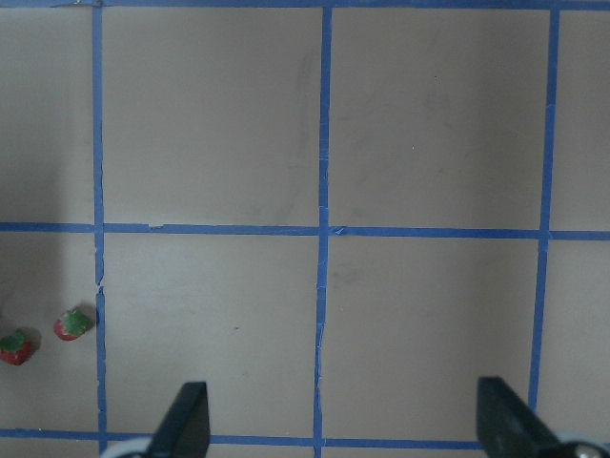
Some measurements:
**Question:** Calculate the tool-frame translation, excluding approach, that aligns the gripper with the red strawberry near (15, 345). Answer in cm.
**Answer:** Left by 32.5 centimetres and down by 9.7 centimetres

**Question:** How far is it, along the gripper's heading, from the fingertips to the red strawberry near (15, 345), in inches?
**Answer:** Approx. 11.7 inches

